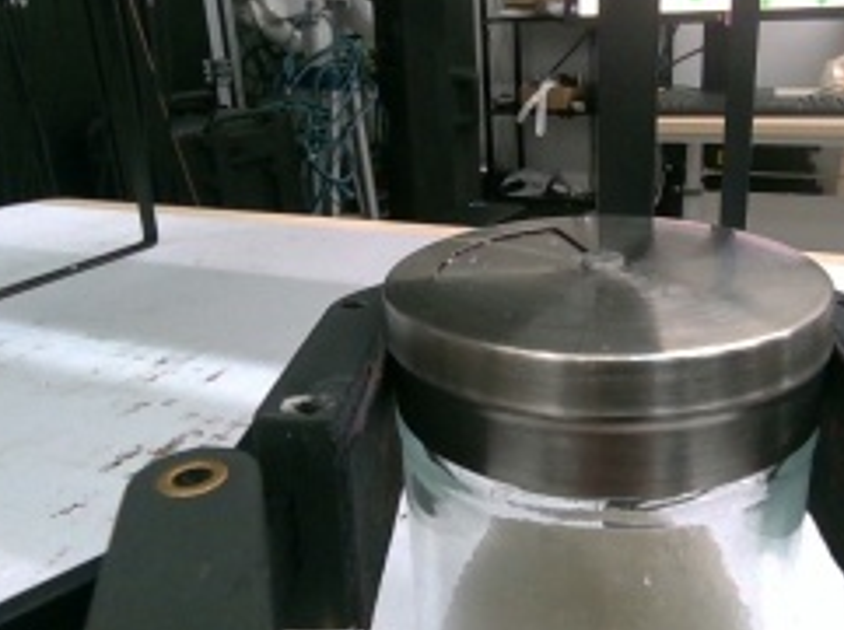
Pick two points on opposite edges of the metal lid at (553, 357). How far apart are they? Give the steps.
Physical size ≈ 4.6 cm
Opposite edges: (393, 357), (828, 357)
Size in pixels = 828 - 393 = 435 px
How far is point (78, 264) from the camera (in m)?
0.445
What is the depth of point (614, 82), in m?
0.148
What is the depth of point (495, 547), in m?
0.078
